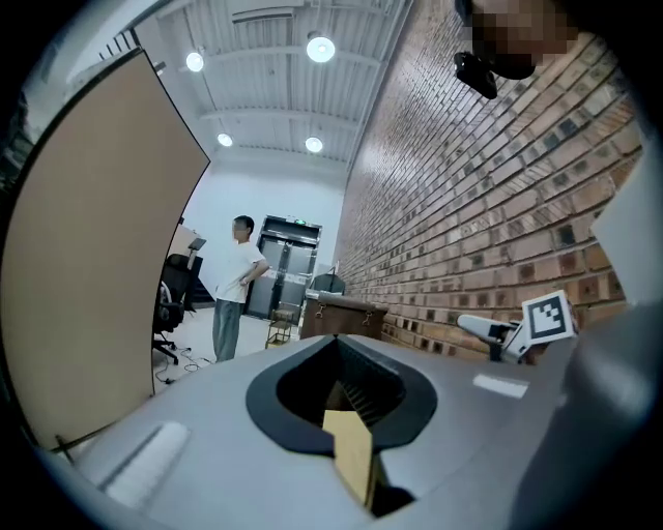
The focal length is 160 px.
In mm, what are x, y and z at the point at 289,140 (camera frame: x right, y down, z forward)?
(-1442, -4167, 4437)

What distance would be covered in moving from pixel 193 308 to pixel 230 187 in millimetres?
3998

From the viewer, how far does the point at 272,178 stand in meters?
4.79

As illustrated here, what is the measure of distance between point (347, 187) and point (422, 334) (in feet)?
16.48

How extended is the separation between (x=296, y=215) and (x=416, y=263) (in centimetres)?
456.0

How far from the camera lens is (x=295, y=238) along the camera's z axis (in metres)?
4.70

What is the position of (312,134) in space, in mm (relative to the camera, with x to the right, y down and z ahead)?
(-624, -4106, 4152)

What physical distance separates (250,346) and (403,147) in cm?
328.6

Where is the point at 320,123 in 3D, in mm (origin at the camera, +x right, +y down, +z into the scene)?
(-337, -4148, 3758)

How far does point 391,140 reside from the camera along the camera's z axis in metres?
1.37

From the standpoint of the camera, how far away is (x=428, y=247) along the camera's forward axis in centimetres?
66.0

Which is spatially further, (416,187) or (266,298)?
(266,298)

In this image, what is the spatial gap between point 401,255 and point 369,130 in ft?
10.98

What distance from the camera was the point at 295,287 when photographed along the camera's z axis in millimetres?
4475

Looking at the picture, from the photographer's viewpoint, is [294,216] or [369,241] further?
[294,216]

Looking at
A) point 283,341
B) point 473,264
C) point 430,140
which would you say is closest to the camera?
point 473,264

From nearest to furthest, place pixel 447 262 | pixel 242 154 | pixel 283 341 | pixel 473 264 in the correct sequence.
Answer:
pixel 473 264, pixel 447 262, pixel 283 341, pixel 242 154

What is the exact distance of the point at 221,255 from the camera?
410.4cm

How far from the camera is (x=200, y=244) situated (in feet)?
9.08

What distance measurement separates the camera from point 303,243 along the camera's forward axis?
4718 millimetres

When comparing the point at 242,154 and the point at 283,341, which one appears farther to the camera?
the point at 242,154

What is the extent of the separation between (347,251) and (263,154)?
5164mm

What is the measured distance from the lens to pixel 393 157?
4.122 feet
